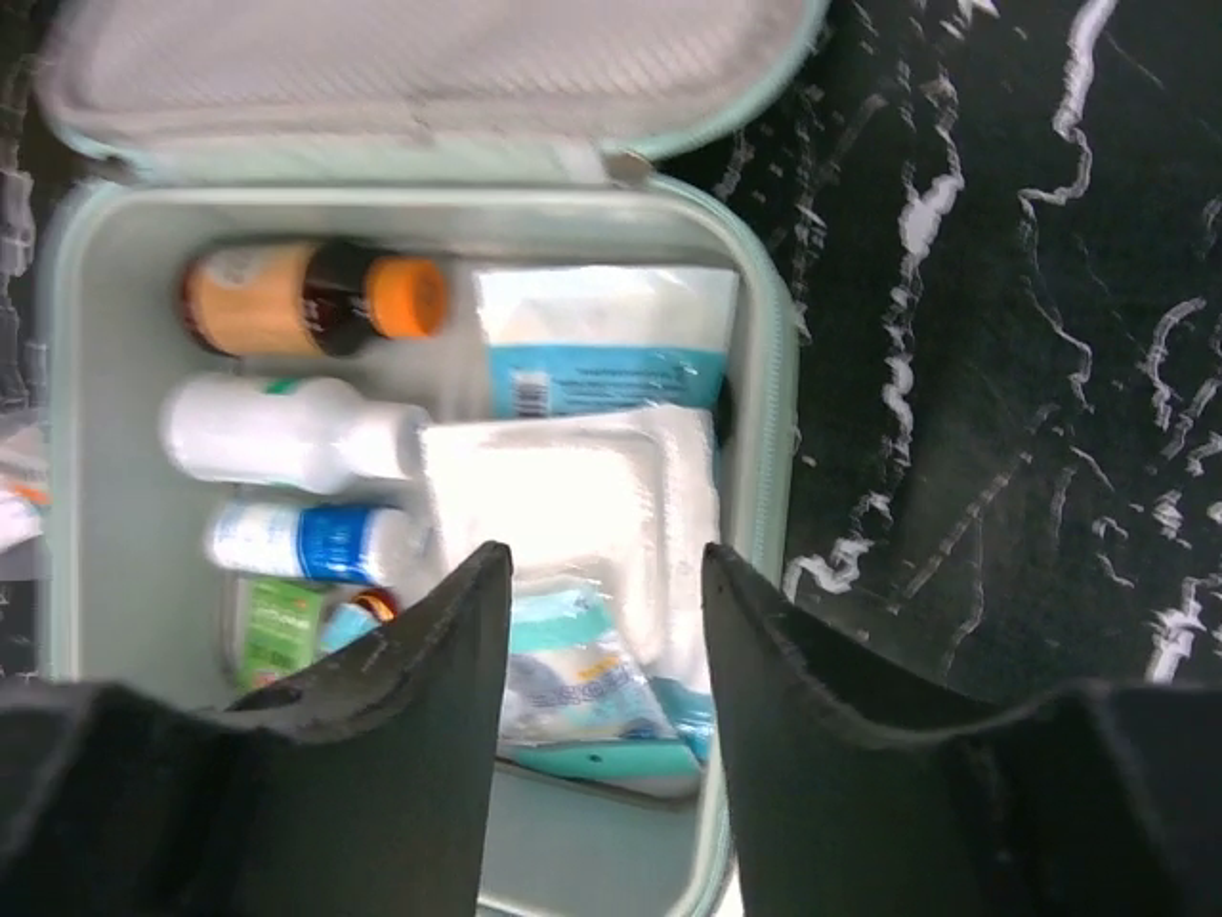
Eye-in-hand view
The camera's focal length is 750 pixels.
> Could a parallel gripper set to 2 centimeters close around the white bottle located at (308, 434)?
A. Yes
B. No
B
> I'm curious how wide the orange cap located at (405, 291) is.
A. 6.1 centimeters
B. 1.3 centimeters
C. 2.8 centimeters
C
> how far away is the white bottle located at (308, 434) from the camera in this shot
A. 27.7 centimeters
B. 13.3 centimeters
A
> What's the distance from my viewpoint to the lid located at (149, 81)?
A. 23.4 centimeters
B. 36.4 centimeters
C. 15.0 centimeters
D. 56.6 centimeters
A
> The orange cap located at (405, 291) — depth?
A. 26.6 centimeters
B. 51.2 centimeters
A
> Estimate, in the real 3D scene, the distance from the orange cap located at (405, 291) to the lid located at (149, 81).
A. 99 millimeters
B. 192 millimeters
A
